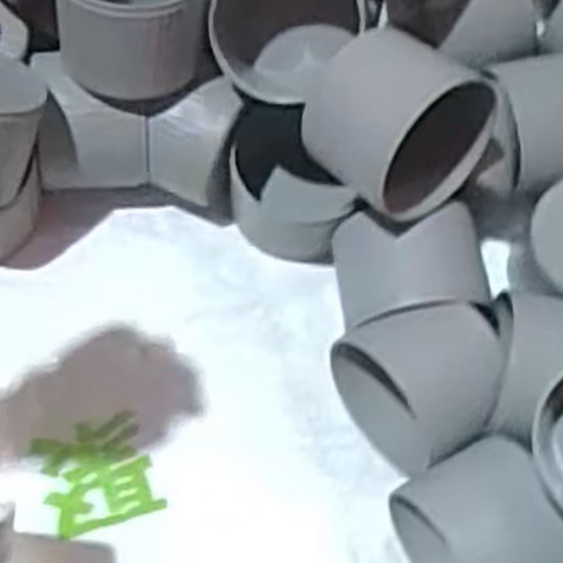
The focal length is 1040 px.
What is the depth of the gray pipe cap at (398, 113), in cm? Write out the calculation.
Edge pixels: (322, 69), (470, 177)
Physical size ≈ 12.9 cm
Size in the image = sqrt((470 - 322)^2 + (177 - 69)^2) = 183 px
Distance = focal length * physical size / size in the image = 1040 * 12.9 / 183 = 73.3 cm
